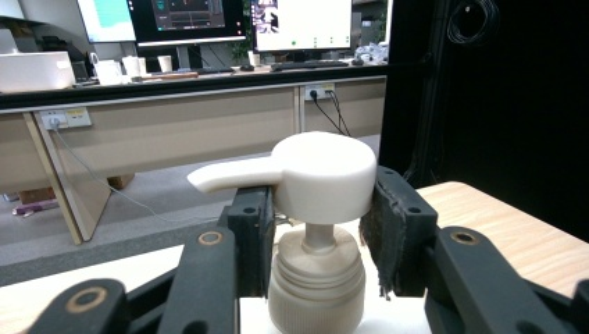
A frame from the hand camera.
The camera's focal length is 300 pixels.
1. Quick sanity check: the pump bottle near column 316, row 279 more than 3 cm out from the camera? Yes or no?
Yes
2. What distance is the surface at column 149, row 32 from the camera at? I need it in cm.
Approx. 168.2 cm
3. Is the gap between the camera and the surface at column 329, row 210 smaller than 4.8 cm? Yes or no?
No
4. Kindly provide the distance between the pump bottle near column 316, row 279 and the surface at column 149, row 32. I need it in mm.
Approx. 1961 mm
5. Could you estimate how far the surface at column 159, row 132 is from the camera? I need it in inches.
Approx. 59.0 in
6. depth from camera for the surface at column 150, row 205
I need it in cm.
Approx. 192.1 cm
